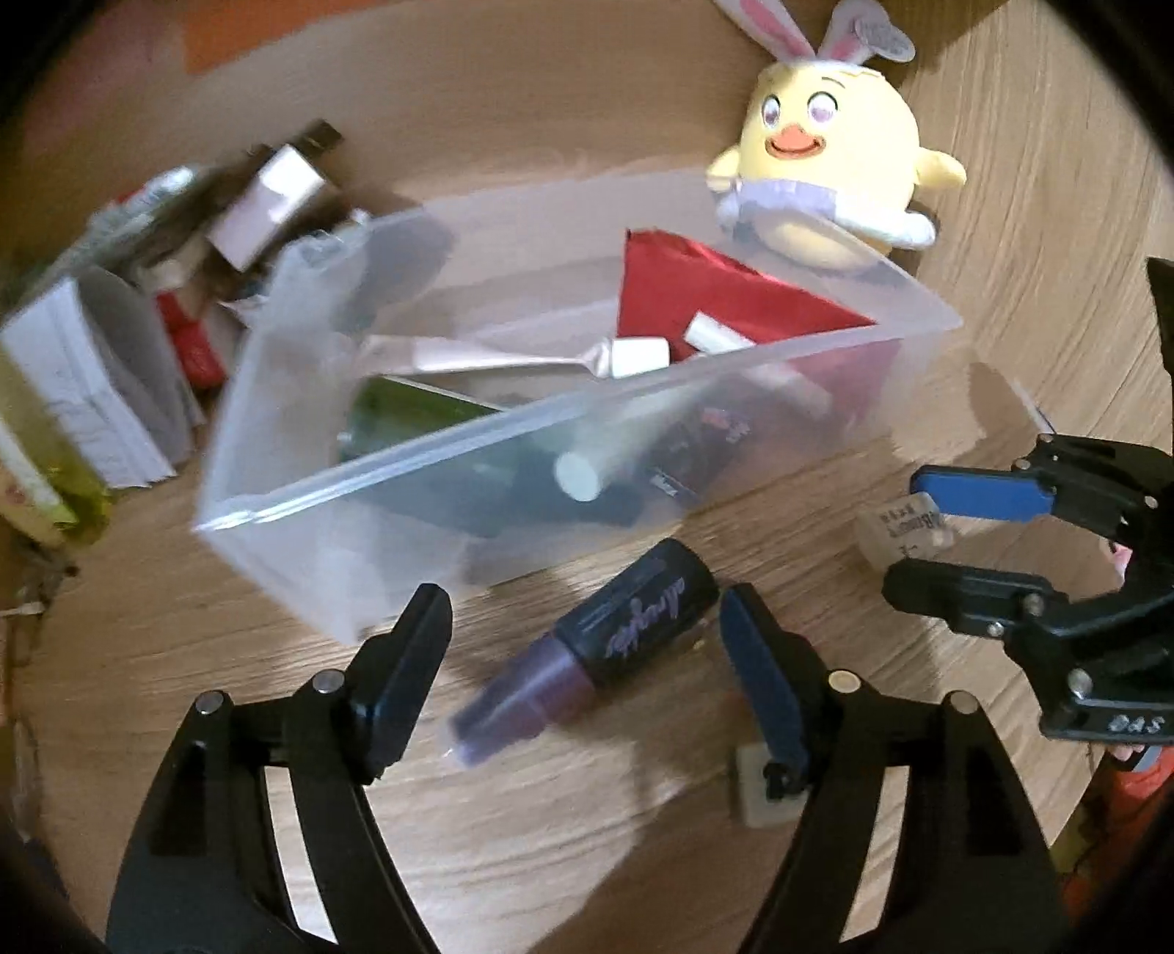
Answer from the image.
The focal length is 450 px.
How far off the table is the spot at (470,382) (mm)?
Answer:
Approx. 20mm.
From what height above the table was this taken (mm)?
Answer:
Approx. 139mm.
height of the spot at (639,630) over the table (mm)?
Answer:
Approx. 23mm.
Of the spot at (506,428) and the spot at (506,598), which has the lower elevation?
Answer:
The spot at (506,598).
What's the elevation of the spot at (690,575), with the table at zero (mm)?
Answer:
Approx. 24mm.
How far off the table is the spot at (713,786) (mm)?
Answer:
Approx. 0mm.
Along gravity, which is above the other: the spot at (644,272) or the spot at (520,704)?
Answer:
The spot at (644,272).
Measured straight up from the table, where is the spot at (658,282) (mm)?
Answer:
Approx. 47mm.
